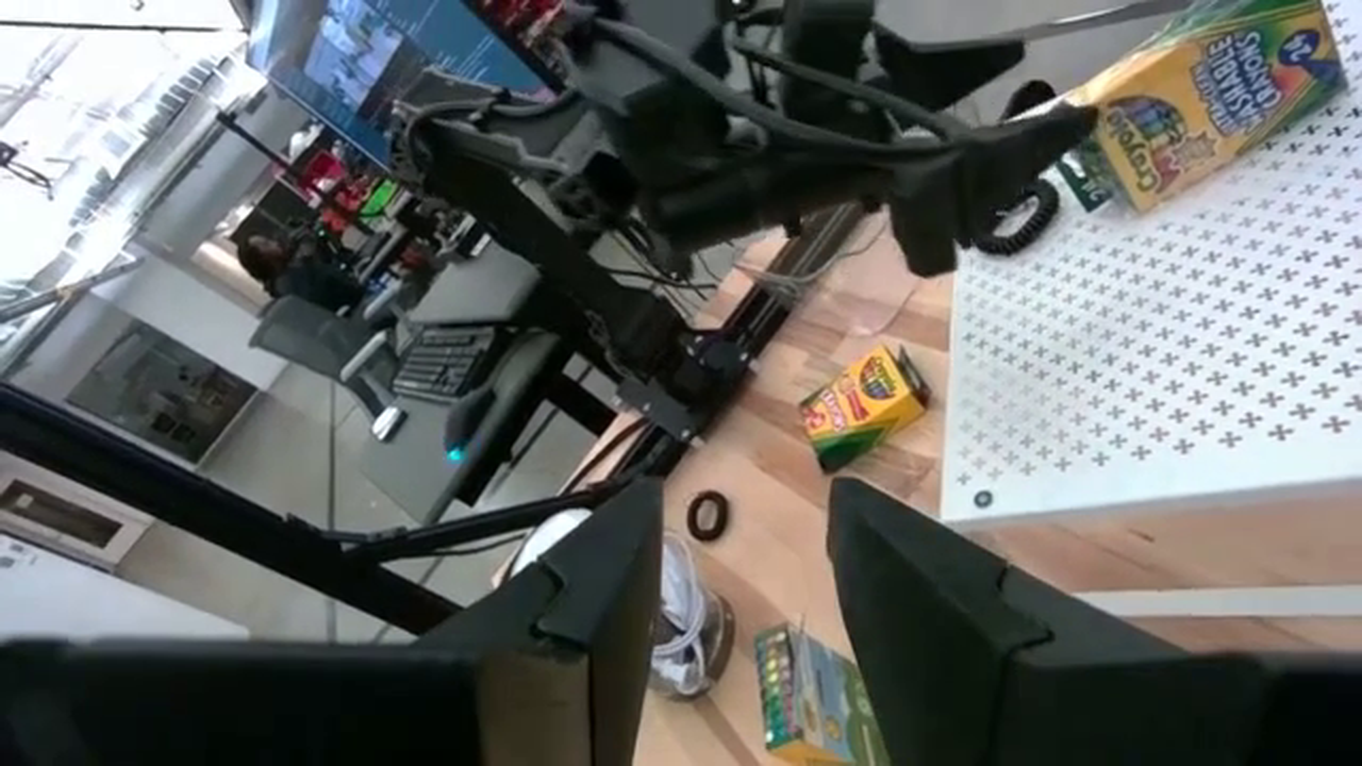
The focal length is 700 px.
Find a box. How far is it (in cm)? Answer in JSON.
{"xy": [873, 401], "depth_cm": 59.4}
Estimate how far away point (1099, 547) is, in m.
0.427
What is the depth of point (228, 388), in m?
5.147
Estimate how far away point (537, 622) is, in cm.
6.2
